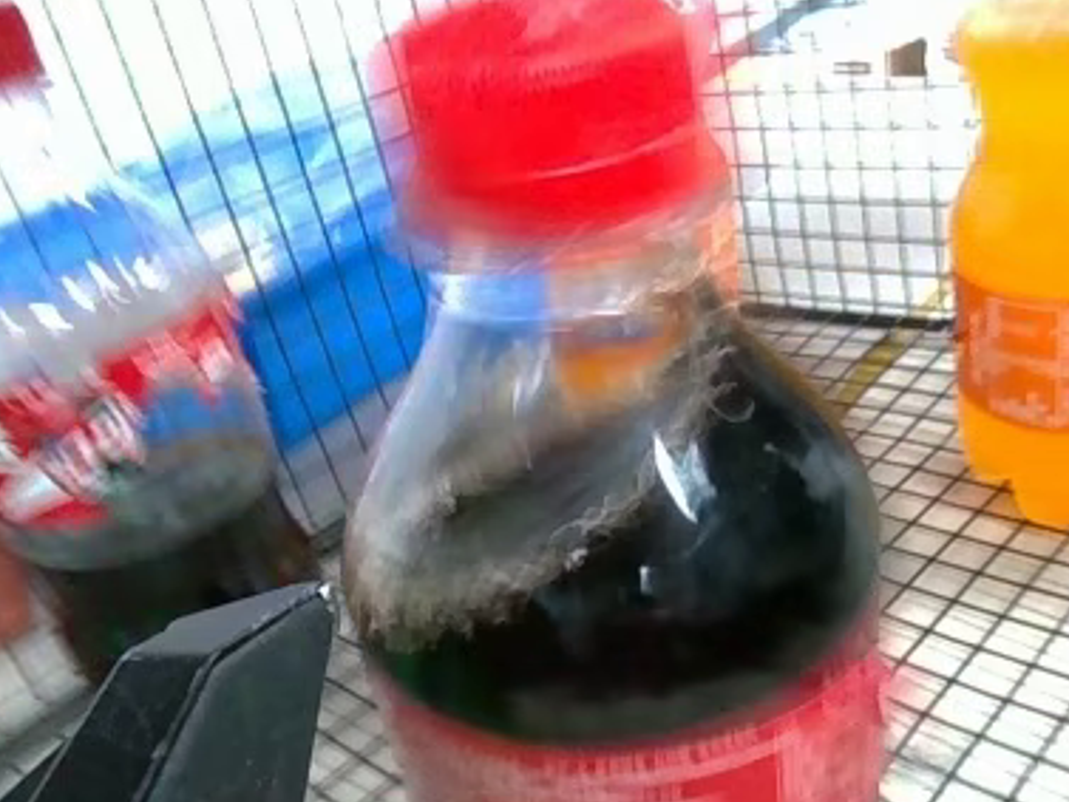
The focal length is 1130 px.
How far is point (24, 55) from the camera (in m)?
0.213
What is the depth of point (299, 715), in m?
0.101
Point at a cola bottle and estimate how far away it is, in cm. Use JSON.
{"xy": [608, 585], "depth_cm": 10.7}
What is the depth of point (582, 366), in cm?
10.9
